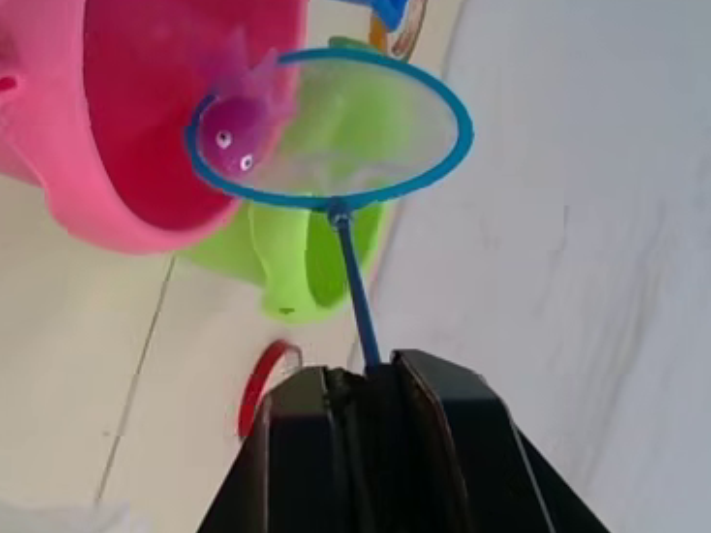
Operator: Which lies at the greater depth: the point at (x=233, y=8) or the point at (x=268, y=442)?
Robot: The point at (x=233, y=8).
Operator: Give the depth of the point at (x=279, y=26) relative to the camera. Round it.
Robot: ~0.22 m.
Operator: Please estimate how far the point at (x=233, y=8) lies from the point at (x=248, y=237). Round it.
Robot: ~0.11 m.
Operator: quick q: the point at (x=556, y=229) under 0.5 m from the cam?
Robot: Nope.
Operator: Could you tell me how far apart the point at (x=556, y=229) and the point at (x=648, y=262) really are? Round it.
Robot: ~0.09 m.
